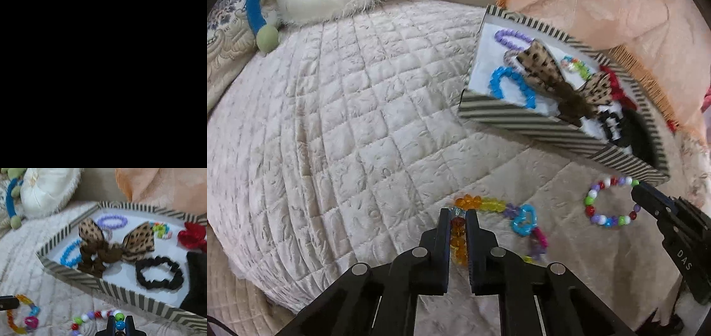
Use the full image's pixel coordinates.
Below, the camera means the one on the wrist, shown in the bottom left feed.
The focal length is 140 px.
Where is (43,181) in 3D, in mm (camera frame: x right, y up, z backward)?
(-232, 288, -442)

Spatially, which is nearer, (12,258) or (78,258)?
(78,258)

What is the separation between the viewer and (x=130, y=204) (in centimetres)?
31.7

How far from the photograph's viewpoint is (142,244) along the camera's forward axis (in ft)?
0.66

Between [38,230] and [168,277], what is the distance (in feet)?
1.34

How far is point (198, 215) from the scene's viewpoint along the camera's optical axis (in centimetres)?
29.6

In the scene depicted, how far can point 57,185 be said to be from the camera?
1.420 ft

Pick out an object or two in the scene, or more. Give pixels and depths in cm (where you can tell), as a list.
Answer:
- black scrunchie (158, 272): 18.5 cm
- leopard bow (116, 245): 21.7 cm
- purple bracelet (113, 221)
- white round cushion (50, 178): 42.6 cm
- red bow (196, 237): 20.3 cm
- blue bracelet (70, 255)

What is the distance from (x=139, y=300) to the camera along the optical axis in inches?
5.36

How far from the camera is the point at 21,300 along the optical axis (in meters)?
0.19

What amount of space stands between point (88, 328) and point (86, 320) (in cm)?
1.0

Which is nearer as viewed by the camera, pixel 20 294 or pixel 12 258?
pixel 20 294

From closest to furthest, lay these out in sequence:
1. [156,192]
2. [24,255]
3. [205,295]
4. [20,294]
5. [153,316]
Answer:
[205,295] → [153,316] → [20,294] → [24,255] → [156,192]

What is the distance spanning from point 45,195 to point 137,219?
35.4 cm

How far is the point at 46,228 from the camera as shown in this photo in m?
0.42

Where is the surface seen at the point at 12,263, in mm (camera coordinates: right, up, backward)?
(-249, -14, -311)

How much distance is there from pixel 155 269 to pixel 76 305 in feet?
0.41

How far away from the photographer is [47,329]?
14.9 centimetres
